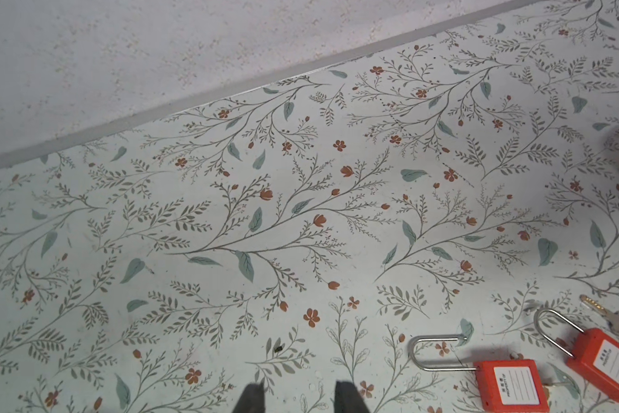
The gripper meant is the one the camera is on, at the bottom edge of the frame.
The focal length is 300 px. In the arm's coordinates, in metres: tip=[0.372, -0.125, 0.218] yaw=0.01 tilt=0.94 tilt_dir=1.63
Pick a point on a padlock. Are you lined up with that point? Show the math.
Padlock: pixel (602, 360)
Going straight down, the gripper lands at: (310, 393)
Gap right in the picture ≈ 0.257 m
Gap up in the picture ≈ 0.022 m
Picture right, in the arm's axes = (cos(yaw), sin(yaw)) = (cos(0.01), sin(0.01)) = (1.000, 0.010)
Picture up, in the arm's axes = (-sin(yaw), cos(yaw)) = (-0.010, 1.000)
Move = gap right × picture right + gap up × picture up = 0.257 × (1.000, 0.010) + 0.022 × (-0.010, 1.000) = (0.257, 0.025) m
Target = tip + move = (0.372, -0.125) + (0.257, 0.025) = (0.629, -0.100) m
Distance to move = √(0.257² + 0.025²) = 0.258 m
Lined up (within 0.02 m)? 0.258 ≥ 0.02, so no
